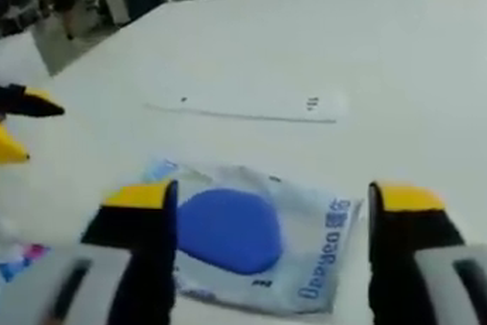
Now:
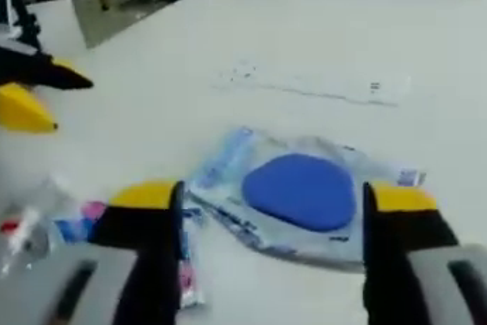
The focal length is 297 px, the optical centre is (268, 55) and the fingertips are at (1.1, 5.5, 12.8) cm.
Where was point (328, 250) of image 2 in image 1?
[250, 296]
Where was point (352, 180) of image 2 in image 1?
[276, 215]
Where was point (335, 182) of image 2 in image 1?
[257, 219]
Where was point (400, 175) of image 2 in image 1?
[330, 207]
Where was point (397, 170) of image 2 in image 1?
[326, 201]
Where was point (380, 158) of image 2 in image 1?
[307, 189]
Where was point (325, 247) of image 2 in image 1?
[247, 293]
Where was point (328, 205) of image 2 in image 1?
[250, 245]
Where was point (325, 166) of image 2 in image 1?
[248, 200]
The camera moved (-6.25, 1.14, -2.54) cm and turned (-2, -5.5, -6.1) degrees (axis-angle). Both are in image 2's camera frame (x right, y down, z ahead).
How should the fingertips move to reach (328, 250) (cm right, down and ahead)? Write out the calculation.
Same point in image 1: (250, 296)
Lens distortion: too large to triangulate
Depth by eye ~ 19.3 cm
Right of the camera ~ 4.7 cm
Down from the camera ~ 15.3 cm
From the fingertips = (right, down, depth) - fingertips = (4.7, 15.3, 19.3) - (1.1, 5.5, 12.8) = (3.6, 9.8, 6.5) cm
Between the fingers? no
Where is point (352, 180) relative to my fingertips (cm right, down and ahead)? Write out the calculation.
Same point in image 1: (276, 215)
Lens distortion: too large to triangulate
Depth by eye ~ 24.7 cm
Right of the camera ~ 7.7 cm
Down from the camera ~ 11.4 cm
From the fingertips = (right, down, depth) - fingertips = (7.7, 11.4, 24.7) - (1.1, 5.5, 12.8) = (6.6, 5.9, 11.9) cm
Between the fingers? no
